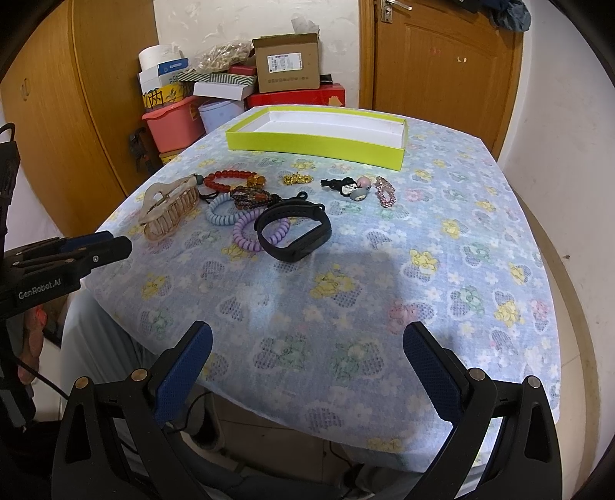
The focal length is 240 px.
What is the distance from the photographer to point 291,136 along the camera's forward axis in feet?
0.981

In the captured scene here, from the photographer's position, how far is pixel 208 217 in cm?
23.5

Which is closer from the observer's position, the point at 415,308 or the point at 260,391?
the point at 260,391

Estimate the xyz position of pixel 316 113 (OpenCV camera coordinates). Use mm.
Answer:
(21, -280, 397)

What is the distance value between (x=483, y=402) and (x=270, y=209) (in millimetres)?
201

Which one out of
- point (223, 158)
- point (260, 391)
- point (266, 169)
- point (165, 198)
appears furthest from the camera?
point (223, 158)

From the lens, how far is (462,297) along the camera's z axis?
0.531ft

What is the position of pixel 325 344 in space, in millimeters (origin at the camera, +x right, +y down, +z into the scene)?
(13, 57, 150)

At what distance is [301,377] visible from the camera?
0.135 m

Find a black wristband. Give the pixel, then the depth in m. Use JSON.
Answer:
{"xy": [304, 246], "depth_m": 0.186}

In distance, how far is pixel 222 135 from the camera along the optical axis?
0.412 meters

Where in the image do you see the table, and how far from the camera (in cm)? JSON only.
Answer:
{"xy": [442, 239], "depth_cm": 20.4}

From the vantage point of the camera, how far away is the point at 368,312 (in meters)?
0.163

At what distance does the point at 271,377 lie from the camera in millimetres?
135

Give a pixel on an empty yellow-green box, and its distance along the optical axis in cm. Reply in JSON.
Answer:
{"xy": [315, 144], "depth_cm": 29.9}

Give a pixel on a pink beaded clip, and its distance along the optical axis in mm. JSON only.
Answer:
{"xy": [385, 191], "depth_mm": 251}

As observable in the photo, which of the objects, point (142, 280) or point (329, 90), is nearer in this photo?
point (142, 280)

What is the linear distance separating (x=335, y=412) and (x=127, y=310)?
0.633 ft

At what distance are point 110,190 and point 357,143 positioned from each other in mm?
870

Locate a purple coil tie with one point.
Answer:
(244, 235)

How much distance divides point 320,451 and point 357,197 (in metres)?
0.592

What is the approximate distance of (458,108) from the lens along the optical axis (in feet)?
2.729
